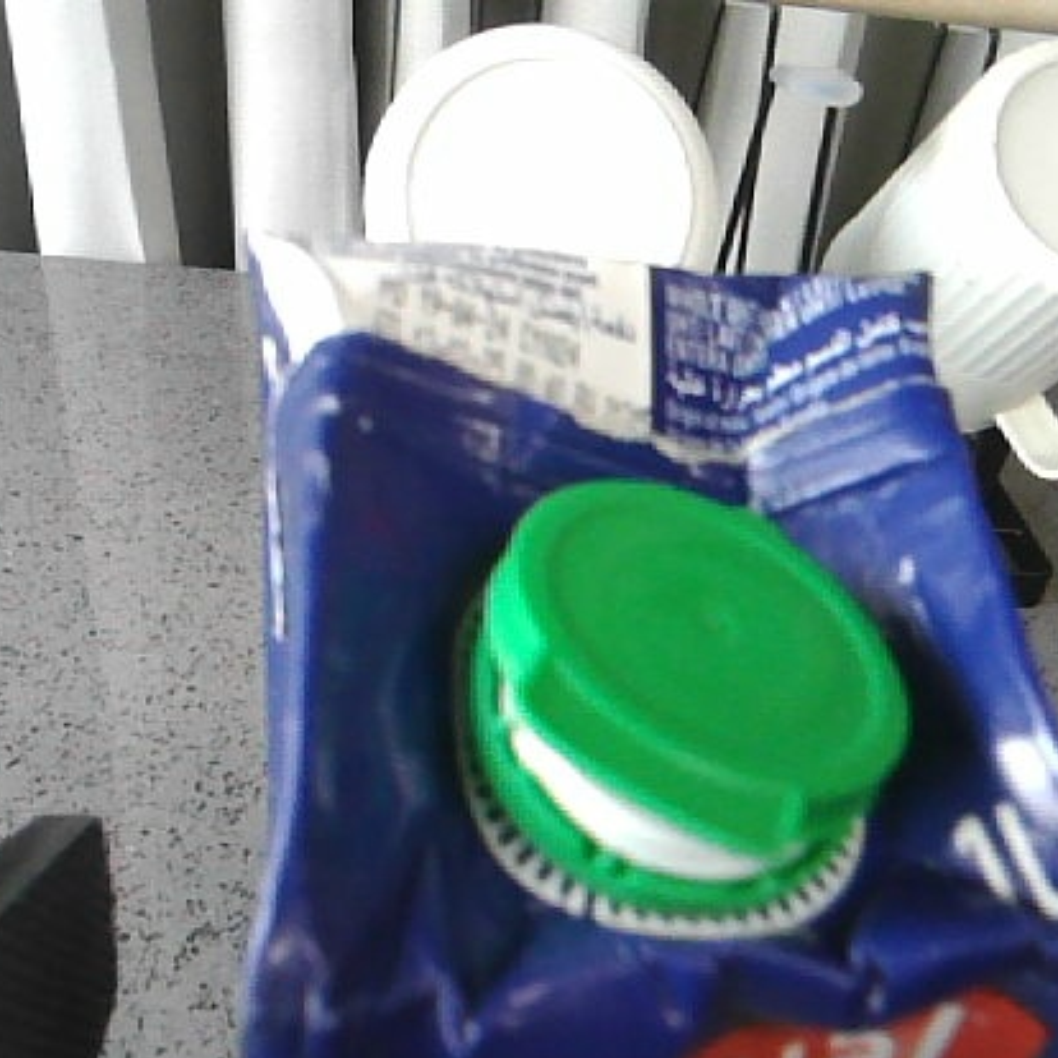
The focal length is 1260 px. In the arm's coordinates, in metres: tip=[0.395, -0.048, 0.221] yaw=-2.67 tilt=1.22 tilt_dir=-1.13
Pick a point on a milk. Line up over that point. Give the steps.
Milk: pixel (678, 847)
Going straight down, the gripper lands at: (570, 920)
Error right in the picture ~ 0.003 m
Error up in the picture ~ -0.016 m, ignoring height (the point only appears above the landing spot because of the viewpoint)
Picture right, in the arm's axes = (cos(yaw), sin(yaw)) = (cos(-2.67), sin(-2.67)) = (-0.891, -0.454)
Picture up, in the arm's axes = (-sin(yaw), cos(yaw)) = (0.454, -0.891)
Move = error right * picture right + error up * picture up = 0.003 * (-0.891, -0.454) + (-0.016) * (0.454, -0.891) = (-0.010, 0.013) m
New position = tip + move = (0.395, -0.048) + (-0.010, 0.013) = (0.385, -0.035) m
Length of the move = sqrt((-0.010)**2 + 0.013**2) = 0.016 m
Already lined up (within 0.02 m)? 0.016 < 0.02, so yes
